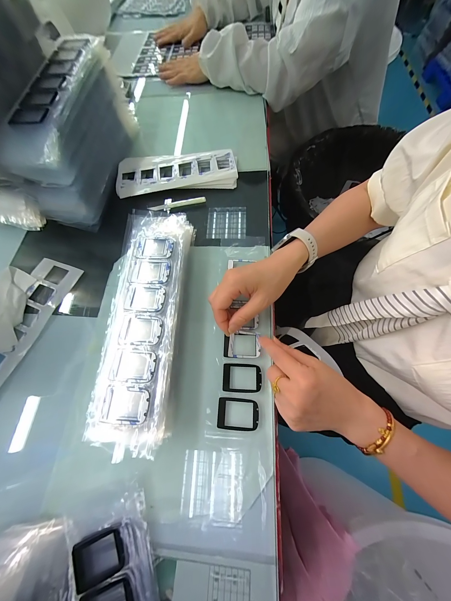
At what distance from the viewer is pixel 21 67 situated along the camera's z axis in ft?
1.098

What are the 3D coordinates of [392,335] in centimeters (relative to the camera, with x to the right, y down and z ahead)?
(19.1, 4.0, 23.7)

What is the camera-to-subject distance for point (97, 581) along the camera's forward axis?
208 millimetres

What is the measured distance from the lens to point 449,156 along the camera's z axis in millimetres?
201

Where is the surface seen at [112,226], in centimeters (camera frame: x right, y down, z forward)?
(-23.9, -15.8, 43.8)

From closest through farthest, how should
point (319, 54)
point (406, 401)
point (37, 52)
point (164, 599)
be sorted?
point (164, 599)
point (406, 401)
point (37, 52)
point (319, 54)

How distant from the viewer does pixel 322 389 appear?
0.216m

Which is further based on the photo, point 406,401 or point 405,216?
point 406,401

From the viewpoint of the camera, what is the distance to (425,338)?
0.656ft

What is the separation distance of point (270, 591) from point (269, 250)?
40.4cm

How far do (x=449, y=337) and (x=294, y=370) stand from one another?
0.451ft

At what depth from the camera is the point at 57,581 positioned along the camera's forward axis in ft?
0.676

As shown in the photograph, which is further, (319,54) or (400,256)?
(319,54)

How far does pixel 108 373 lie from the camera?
0.785ft

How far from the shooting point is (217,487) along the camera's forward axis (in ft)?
0.785

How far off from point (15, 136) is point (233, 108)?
464mm

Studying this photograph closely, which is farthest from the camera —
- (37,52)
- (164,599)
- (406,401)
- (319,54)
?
(319,54)

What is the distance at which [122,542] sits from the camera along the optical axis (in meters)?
0.220

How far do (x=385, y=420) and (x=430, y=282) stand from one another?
14.8cm

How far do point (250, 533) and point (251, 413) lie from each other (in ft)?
0.381

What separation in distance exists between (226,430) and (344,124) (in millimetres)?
1035

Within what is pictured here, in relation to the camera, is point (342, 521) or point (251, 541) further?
point (342, 521)

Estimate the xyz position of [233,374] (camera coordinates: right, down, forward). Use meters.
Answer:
(0.010, 0.100, 0.279)
